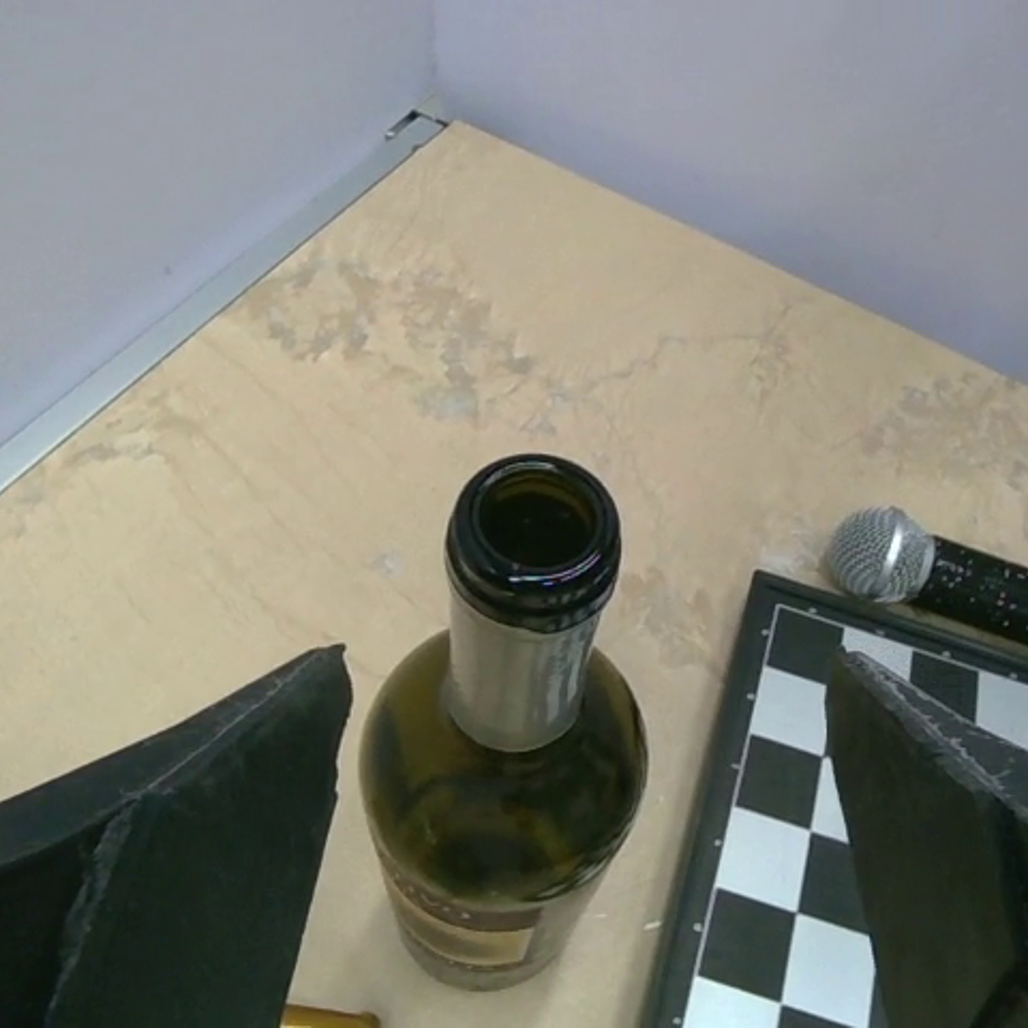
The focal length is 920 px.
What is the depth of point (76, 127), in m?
0.443
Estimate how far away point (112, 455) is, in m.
0.474
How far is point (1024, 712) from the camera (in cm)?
45.0
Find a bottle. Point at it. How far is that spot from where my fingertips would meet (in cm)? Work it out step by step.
Where the fingertips would meet: at (585, 673), depth ≈ 14.8 cm
Bottle: at (504, 737), depth ≈ 18.9 cm
Ahead = object depth - fingertip depth = 18.9 - 14.8 = 4.1 cm
Right of the fingertips ≈ -1.9 cm
Down from the fingertips ≈ 2.0 cm
Straight-line distance = √(ahead² + right² + down²) = √(4.1² + (-1.9)² + 2.0²) = 4.9 cm
